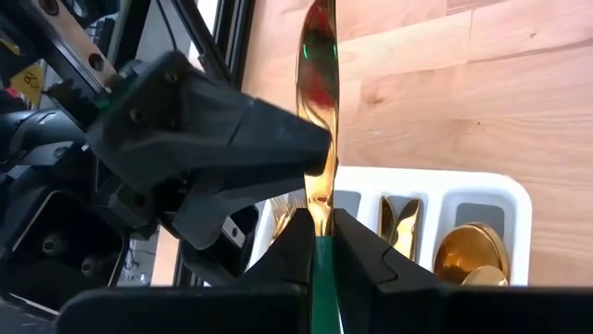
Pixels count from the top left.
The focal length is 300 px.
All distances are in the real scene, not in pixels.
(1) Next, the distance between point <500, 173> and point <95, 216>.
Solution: Around 25 centimetres.
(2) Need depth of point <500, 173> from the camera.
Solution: Around 22 centimetres.
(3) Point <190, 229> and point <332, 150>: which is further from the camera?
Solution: Point <190, 229>.
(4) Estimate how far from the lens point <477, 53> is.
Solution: Around 24 centimetres.
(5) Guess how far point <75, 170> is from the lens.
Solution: Around 12 centimetres.
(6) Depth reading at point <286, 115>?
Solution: Around 11 centimetres.
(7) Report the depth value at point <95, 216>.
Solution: Around 13 centimetres.
